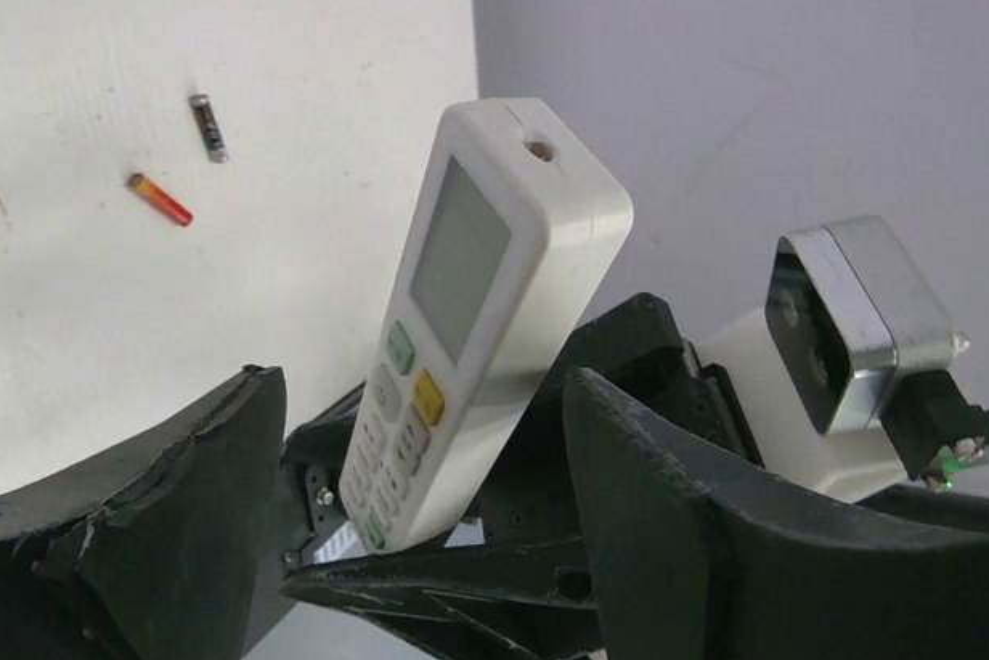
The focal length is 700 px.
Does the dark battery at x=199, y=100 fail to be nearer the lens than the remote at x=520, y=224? yes
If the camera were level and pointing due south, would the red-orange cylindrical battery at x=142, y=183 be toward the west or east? east
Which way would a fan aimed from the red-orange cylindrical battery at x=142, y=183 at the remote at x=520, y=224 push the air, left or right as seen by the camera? right
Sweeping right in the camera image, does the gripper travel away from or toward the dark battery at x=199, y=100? away from
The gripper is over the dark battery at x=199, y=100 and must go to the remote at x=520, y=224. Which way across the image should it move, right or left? right
